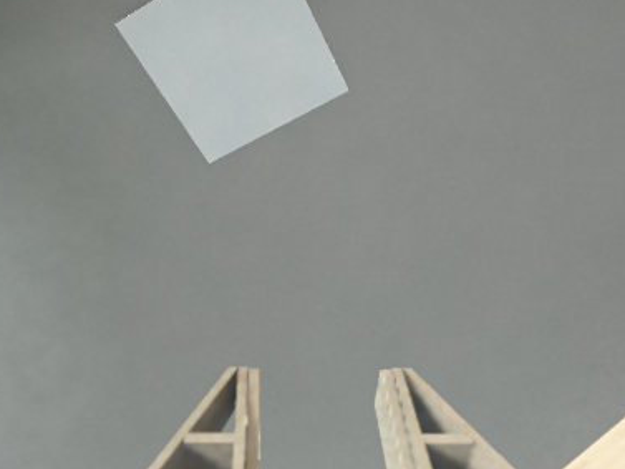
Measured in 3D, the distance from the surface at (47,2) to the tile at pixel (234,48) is 9 cm.
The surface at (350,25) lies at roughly 31 cm from the camera.
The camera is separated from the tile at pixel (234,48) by 31 cm.
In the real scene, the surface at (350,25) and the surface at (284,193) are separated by 10 cm, point to point.
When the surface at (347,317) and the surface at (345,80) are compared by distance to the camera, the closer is the surface at (345,80).
